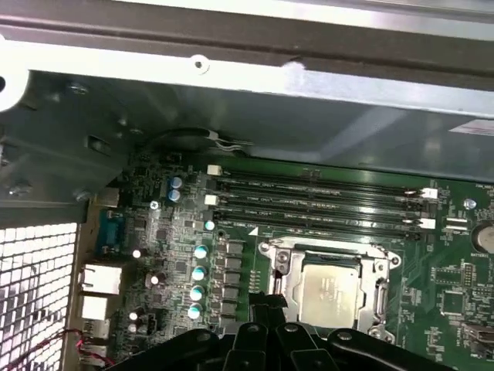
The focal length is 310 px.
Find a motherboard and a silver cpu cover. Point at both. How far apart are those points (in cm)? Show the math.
Motherboard: pixel (383, 255), depth ≈ 21.5 cm
Silver cpu cover: pixel (336, 290), depth ≈ 20.9 cm
Offset in the image plane ≈ 4.1 cm
Depth offset = 21.5 − 20.9 = 0.6 cm
Distance = √(offset in the image plane² + depth offset²) = √(4.1² + 0.6²) = 4.1 cm
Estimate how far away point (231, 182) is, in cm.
21.9
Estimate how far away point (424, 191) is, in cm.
20.5
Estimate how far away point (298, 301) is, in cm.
20.9
